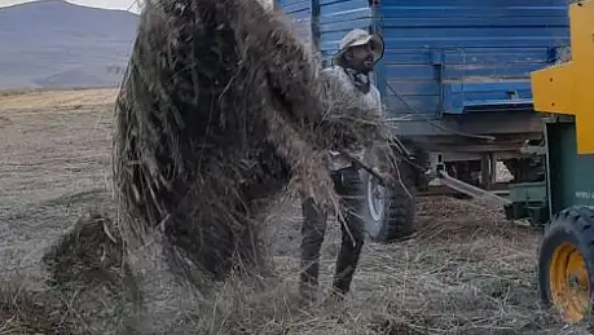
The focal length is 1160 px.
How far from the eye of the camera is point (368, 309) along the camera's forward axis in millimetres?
5595

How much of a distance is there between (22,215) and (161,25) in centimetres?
706

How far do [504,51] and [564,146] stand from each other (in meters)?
3.15

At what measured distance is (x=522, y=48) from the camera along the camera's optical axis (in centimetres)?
934

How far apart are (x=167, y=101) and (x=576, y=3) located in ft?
6.67

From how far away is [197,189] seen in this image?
210 inches

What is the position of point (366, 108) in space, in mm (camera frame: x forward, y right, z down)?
(5786, 348, -297)

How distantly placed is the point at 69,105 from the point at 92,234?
106 ft

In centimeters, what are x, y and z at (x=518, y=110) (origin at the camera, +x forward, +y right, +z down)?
(923, 178, -46)

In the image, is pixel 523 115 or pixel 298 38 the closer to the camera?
pixel 298 38

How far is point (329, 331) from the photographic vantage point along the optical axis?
526 centimetres

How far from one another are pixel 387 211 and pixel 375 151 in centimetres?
352

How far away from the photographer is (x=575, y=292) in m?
5.92

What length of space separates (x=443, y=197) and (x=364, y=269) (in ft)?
9.21

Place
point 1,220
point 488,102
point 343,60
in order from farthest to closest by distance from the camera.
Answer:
point 1,220 > point 488,102 > point 343,60

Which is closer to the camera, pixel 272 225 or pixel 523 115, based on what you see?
pixel 272 225

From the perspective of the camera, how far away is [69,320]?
19.0 ft

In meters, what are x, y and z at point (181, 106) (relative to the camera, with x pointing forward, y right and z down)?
(5.24, -0.50, -0.27)

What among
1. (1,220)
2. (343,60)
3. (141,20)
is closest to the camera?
(141,20)

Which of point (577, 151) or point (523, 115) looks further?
point (523, 115)

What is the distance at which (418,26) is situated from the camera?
9168 millimetres

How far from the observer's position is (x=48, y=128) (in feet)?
88.4

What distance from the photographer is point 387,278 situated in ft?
24.5
